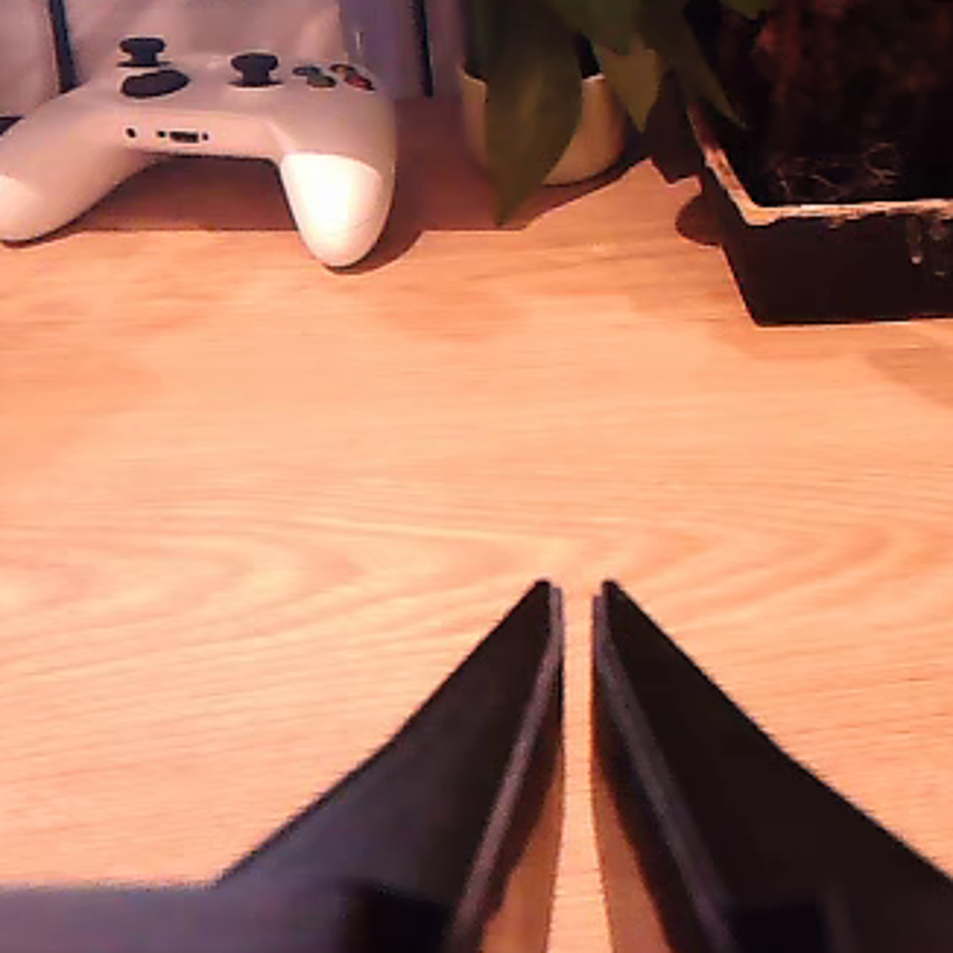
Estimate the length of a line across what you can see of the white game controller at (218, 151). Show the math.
Real span: about 15.0 cm
Opposite edges: (5, 134), (393, 165)
Span in the image = sqrt((393 - 5)^2 + (165 - 134)^2) = 389 px
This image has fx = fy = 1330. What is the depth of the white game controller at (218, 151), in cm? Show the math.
Depth = focal length * real span / span in the image = 1330 * 15.0 / 389 = 51.3 cm
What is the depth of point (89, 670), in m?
0.310
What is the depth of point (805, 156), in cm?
47.1
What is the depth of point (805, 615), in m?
0.314
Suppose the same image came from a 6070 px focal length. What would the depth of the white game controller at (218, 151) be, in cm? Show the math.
Depth = focal length * real span / span in the image = 6070 * 15.0 / 389 = 234.1 cm
